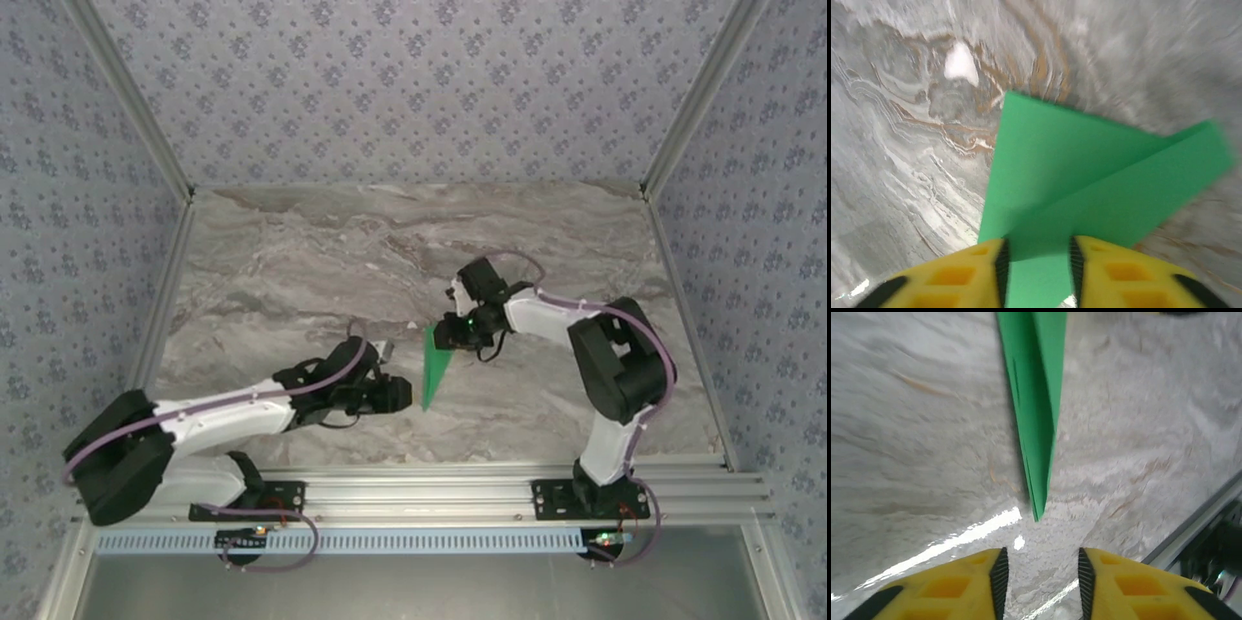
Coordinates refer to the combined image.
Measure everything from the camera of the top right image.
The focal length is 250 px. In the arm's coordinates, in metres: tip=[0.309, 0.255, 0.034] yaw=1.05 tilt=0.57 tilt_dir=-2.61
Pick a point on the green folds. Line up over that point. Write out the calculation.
Green folds: at (1088, 172)
Where the gripper would land: (1046, 242)
Offset right in the image ≈ 0.014 m
Offset up in the image ≈ 0.029 m
Image right, in the arm's axes = (cos(yaw), sin(yaw)) = (cos(1.05), sin(1.05)) = (0.498, 0.867)
Image up, in the arm's axes = (-sin(yaw), cos(yaw)) = (-0.867, 0.498)
Move = offset right * image right + offset up * image up = 0.014 * (0.498, 0.867) + 0.029 * (-0.867, 0.498) = (-0.018, 0.027) m
New position = tip + move = (0.309, 0.255) + (-0.018, 0.027) = (0.291, 0.282) m
Distance to move = sqrt((-0.018)^2 + 0.027^2) = 0.032 m
Lined up to begin with (within 0.02 m)? 0.032 >= 0.02, so no
